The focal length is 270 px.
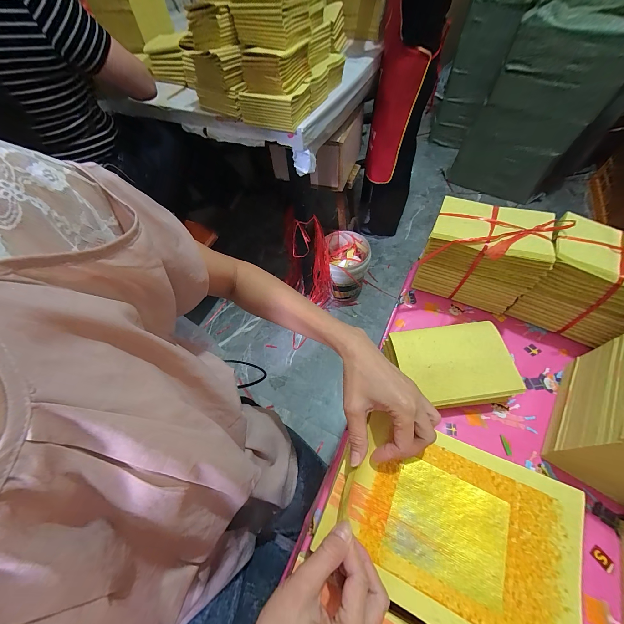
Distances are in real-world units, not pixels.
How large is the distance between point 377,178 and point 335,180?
1.033ft

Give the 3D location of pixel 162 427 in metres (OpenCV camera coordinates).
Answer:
(-0.112, 0.087, 0.200)

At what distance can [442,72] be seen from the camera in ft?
6.85

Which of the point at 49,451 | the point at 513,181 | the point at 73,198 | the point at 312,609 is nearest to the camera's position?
the point at 49,451

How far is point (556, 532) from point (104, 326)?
43.8 cm

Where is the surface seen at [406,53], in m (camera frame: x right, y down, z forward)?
(0.338, -0.925, 0.953)

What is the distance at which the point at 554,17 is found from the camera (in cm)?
102.9

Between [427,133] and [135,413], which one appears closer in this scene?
[135,413]

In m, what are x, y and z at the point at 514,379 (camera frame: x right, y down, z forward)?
(0.279, 0.093, 0.368)

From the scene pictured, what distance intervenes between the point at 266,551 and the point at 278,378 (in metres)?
0.75

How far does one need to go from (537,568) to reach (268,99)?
0.95 metres

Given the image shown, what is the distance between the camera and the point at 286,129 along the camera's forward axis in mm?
739

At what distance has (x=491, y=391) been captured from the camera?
1.210ft

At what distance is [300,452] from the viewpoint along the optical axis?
0.53 meters

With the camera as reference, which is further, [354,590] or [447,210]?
[447,210]

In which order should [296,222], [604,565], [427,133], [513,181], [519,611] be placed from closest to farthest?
[519,611], [604,565], [296,222], [513,181], [427,133]

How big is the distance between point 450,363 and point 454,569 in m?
0.23

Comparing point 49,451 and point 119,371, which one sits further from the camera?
point 119,371

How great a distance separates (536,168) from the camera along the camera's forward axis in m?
1.46

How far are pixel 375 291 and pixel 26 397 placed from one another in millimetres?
1389

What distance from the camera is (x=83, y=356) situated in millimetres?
173

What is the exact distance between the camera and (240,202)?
158.5cm

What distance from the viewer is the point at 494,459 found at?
29.7 centimetres
